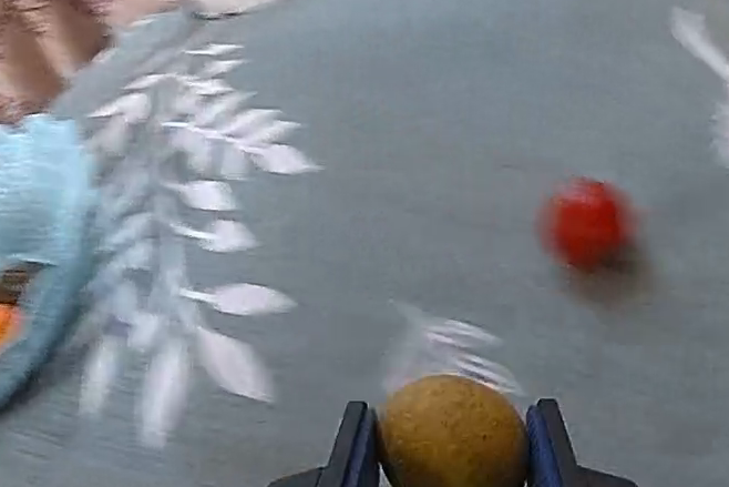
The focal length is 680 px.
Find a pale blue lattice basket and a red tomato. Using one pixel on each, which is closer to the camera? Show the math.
Pale blue lattice basket: pixel (4, 199), depth ≈ 34.5 cm
Red tomato: pixel (589, 223), depth ≈ 20.8 cm
Depths: 20.8 < 34.5
Answer: red tomato
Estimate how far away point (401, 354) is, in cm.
22.1
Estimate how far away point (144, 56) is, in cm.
48.0
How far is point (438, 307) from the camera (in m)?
0.230
